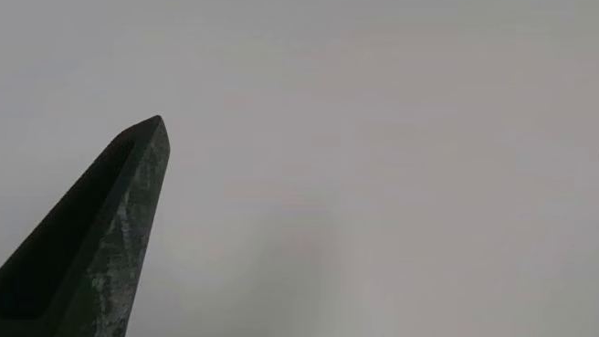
Q1. What's the depth of pixel 209,177 in this frame?
A1. 316 mm

Q2. Give me the depth of pixel 420,288.
A2. 275 mm

Q3. Depth comparison between pixel 558,271 and pixel 23,208: which is farther?
A3. Pixel 23,208

Q4. How distant is pixel 143,52 from pixel 554,289?
A4. 262 mm

Q5. Say how far pixel 558,271 is from pixel 417,289.
A5. 66 mm

Q6. Find the distance between pixel 143,52 and the camera.
A6. 358 mm

Q7. Range to pixel 417,289?
A7. 276 mm

Q8. depth from camera for pixel 554,289
A8. 265 mm

